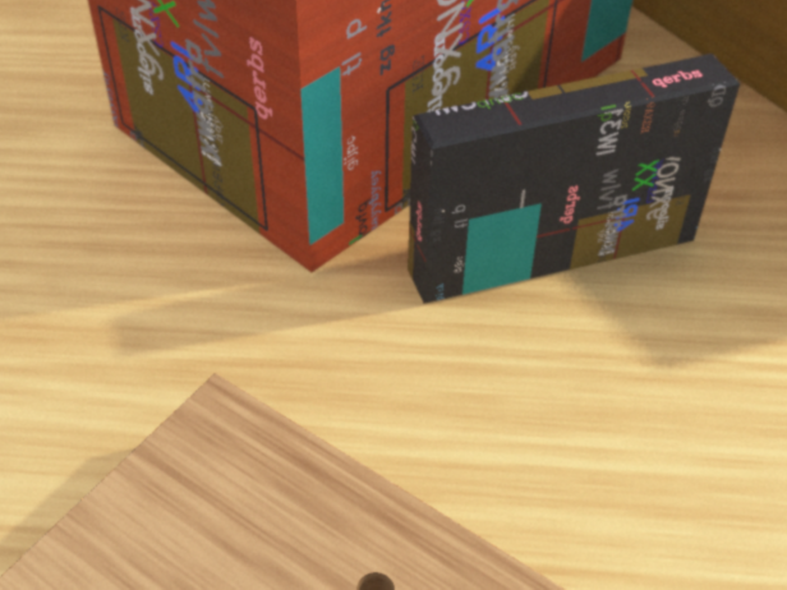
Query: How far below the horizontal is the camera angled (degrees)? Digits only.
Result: 47
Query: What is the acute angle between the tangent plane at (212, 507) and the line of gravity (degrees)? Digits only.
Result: 90
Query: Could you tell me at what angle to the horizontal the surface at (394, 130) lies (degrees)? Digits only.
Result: 90
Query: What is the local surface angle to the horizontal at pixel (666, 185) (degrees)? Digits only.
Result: 90
